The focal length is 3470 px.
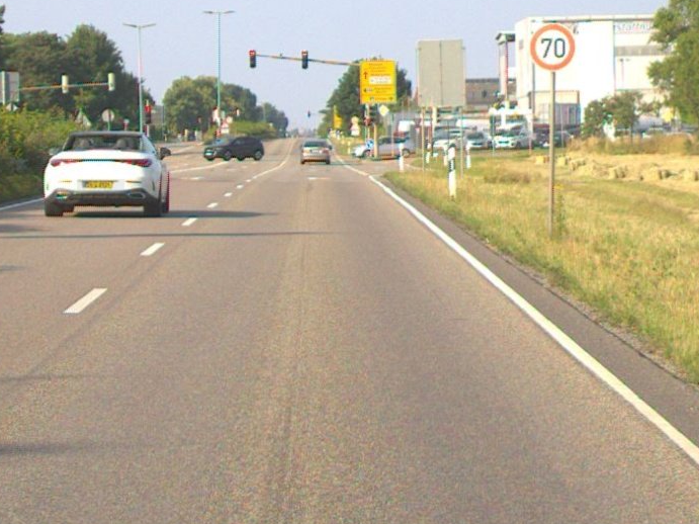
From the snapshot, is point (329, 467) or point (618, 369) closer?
point (329, 467)

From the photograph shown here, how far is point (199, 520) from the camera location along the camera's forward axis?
42.9 ft

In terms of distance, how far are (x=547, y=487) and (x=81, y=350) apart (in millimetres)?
8460

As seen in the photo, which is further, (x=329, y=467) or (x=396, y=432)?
(x=396, y=432)

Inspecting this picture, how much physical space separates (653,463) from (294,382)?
4765 mm

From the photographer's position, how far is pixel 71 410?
1796 cm

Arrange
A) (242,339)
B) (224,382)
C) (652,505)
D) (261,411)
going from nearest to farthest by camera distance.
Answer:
(652,505)
(261,411)
(224,382)
(242,339)

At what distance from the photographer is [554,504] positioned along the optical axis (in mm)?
13816

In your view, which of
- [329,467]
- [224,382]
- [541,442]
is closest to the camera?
[329,467]

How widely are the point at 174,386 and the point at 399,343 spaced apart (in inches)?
154

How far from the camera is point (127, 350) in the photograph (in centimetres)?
2265

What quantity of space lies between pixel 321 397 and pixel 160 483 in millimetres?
4625

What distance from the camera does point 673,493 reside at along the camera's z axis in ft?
46.7

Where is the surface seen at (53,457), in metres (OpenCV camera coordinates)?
(-1.32, 0.87, 15.45)

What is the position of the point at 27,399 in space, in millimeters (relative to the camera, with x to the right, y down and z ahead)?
(-1727, 729, 18631)

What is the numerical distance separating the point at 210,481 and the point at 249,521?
1.52 metres

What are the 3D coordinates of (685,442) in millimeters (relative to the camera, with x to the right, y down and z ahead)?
(1579, 844, 16328)

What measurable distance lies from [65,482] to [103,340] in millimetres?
9205

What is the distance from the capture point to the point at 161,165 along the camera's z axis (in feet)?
177

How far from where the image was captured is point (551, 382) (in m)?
20.0

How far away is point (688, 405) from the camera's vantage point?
1856cm

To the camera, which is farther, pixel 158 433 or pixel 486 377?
pixel 486 377

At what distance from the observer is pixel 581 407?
1834 centimetres
